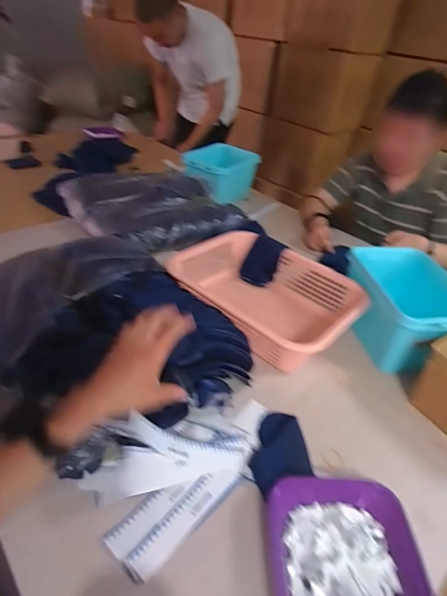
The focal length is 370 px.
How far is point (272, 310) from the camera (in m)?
0.78
